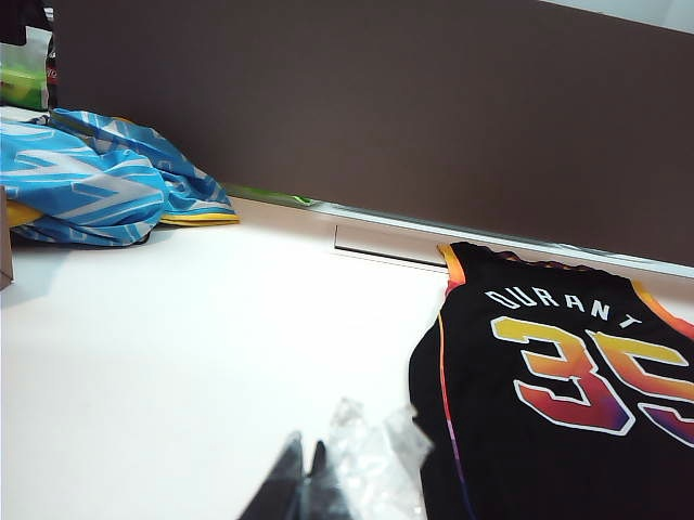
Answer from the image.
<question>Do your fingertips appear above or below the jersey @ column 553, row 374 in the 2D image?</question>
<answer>below</answer>
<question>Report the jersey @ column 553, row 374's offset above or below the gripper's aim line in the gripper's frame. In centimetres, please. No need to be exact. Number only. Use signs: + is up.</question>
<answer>-24</answer>
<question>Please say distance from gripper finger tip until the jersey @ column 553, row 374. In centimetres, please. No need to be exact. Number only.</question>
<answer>43</answer>
